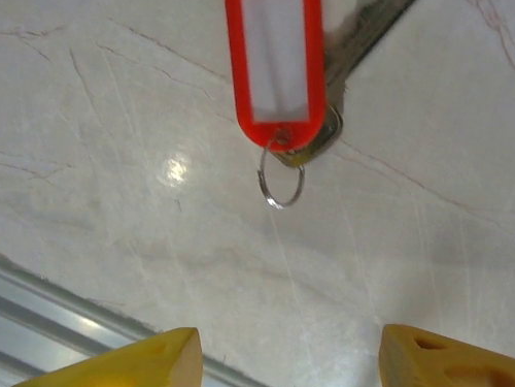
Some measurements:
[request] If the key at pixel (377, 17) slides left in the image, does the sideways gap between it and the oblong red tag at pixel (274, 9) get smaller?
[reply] Yes
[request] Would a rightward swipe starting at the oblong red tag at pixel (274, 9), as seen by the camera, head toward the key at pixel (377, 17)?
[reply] Yes
